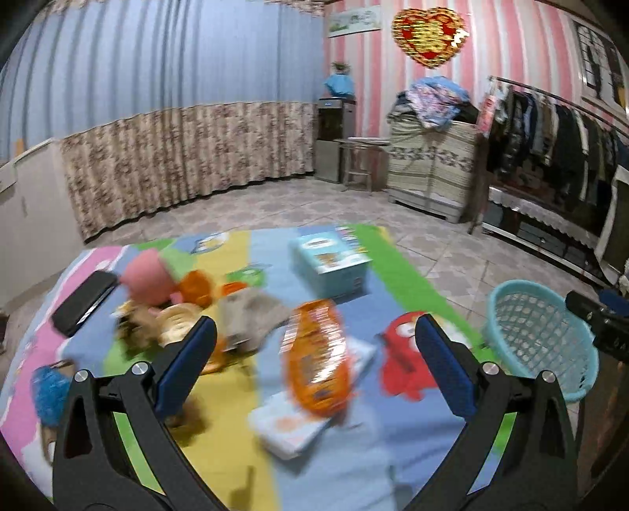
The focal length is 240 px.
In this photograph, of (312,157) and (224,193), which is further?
(312,157)

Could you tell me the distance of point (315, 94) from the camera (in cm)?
261.2

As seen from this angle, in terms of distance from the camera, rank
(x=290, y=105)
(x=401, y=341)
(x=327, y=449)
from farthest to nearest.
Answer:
(x=290, y=105) > (x=401, y=341) > (x=327, y=449)

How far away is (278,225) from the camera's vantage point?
1702mm

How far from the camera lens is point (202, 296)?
0.28m

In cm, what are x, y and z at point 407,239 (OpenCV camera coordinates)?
(62.9, -7.4, 156.6)

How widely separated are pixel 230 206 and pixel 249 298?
6.480ft

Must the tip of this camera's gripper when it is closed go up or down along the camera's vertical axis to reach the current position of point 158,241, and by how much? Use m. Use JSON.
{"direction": "up", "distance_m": 0.052}

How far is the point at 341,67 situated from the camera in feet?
7.57

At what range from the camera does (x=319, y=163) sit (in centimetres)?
288.5

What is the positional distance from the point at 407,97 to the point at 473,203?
1.12m

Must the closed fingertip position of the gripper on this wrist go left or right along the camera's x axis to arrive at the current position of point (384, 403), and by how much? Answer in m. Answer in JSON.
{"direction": "right", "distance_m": 0.065}

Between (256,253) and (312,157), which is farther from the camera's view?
(312,157)

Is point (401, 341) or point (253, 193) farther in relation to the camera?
point (253, 193)

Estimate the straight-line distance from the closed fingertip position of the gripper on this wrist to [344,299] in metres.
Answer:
0.19

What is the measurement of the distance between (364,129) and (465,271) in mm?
2107

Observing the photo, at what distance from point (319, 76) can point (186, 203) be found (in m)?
2.23

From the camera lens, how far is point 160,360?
0.218 feet

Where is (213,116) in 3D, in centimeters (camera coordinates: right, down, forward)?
(-98.6, -130.6, 198.2)

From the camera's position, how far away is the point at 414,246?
57.93 inches

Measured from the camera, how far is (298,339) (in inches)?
8.99

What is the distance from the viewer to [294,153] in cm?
280.5

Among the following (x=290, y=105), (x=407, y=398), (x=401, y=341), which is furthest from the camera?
(x=290, y=105)

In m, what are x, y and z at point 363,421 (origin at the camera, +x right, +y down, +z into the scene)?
(0.043, 0.148, 0.168)

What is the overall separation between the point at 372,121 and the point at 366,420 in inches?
114.47

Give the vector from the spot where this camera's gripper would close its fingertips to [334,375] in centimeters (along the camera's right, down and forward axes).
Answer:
(1.9, 7.7, 6.7)

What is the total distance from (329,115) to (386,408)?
2918 millimetres
